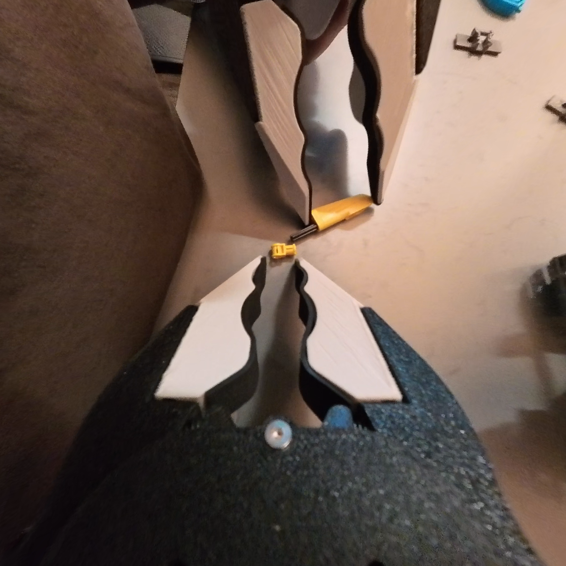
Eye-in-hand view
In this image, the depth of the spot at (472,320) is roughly 6.0 inches.
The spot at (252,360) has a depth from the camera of 2.9 inches.
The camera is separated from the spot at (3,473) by 3.5 inches.
